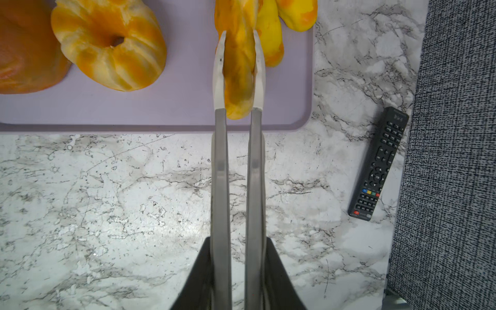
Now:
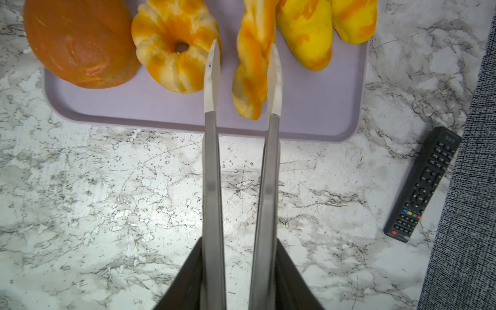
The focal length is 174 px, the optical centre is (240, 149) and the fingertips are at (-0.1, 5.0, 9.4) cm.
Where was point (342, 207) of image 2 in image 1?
[306, 194]
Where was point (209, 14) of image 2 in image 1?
[140, 3]
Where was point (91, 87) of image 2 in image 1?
[10, 93]
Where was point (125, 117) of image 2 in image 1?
[60, 123]
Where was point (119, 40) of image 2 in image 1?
[33, 37]
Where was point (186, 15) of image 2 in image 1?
[115, 5]
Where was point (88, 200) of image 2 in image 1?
[24, 219]
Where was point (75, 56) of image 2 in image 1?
out of view
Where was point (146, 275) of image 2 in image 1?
[103, 291]
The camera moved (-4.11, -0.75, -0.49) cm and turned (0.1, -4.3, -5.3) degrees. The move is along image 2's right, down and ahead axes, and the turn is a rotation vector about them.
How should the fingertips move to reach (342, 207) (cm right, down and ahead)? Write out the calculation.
Same point in image 1: (306, 194)
Lens distortion: small
Corrected for the turn = (306, 194) rotated by (-0.1, 4.3, 5.3) degrees = (317, 202)
Shift in x = 317 − 342 = -25 px
Pixels from centre = 317 − 240 = 77 px
Depth = (focal length × move right − pixels from centre × move ahead) ÷ shift = (174 × (-4.11) − 77 × (-0.49)) ÷ (-25) = (-715.14 − (-37.73)) ÷ (-25) = -677.41 ÷ (-25) = 27.1 cm
Right of the camera ≈ 15.9 cm
Down from the camera ≈ 8.6 cm
From the fingertips = (right, down, depth) − fingertips = (15.9, 8.6, 27.1) − (-0.1, 5.0, 9.4) = (16.0, 3.6, 17.7) cm
Between the fingers? no
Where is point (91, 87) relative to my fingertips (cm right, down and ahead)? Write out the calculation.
Same point in image 1: (10, 93)
Lens distortion: small
Corrected for the turn = (10, 93) rotated by (-0.1, 4.3, 5.3) degrees = (48, 80)
Shift in x = 48 − 91 = -43 px
Pixels from centre = 48 − 240 = -192 px
Depth = (focal length × move right − pixels from centre × move ahead) ÷ shift = (174 × (-4.11) − (-192) × (-0.49)) ÷ (-43) = (-715.14 − 94.08) ÷ (-43) = -809.22 ÷ (-43) = 18.8 cm
Right of the camera ≈ -16.1 cm
Down from the camera ≈ -6.2 cm
From the fingertips = (right, down, depth) − fingertips = (-16.1, -6.2, 18.8) − (-0.1, 5.0, 9.4) = (-16.0, -11.2, 9.4) cm
Between the fingers? no
